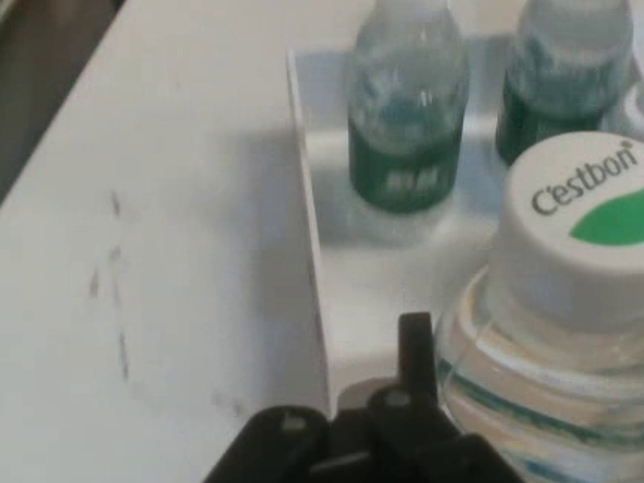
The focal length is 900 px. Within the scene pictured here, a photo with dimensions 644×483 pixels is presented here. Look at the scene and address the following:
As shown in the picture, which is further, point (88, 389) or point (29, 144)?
point (29, 144)

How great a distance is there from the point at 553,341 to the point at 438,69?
26.6 cm

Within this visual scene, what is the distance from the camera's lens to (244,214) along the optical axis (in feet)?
1.73

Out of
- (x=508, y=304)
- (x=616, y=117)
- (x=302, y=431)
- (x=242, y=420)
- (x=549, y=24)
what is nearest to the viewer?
(x=302, y=431)

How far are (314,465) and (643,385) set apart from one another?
6.4cm

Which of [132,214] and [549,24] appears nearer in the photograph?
[549,24]

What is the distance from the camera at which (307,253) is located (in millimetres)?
501

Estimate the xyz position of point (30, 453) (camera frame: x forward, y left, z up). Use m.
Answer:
(0.450, 0.138, -0.101)

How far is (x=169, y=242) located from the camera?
20.34 inches

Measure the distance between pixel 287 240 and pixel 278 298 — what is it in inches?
1.51

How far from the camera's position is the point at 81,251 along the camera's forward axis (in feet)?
1.69

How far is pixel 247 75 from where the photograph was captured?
1.936 feet

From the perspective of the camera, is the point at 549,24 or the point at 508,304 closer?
the point at 508,304

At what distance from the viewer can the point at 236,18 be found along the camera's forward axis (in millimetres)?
620

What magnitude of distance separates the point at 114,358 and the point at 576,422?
1.157 ft

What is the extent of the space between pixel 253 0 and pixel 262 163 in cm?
14.8

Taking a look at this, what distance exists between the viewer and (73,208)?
1.744ft

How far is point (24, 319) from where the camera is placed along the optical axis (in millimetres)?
491

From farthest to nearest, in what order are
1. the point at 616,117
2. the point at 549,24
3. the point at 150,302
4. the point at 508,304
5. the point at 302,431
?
the point at 150,302 > the point at 549,24 > the point at 616,117 > the point at 508,304 > the point at 302,431

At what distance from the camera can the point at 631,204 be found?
14.8cm

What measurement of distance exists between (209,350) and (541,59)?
22.3cm

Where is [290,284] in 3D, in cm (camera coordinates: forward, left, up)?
(49.9, 1.7, -2.4)

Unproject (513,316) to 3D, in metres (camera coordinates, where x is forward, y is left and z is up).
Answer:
(0.158, -0.034, -0.013)
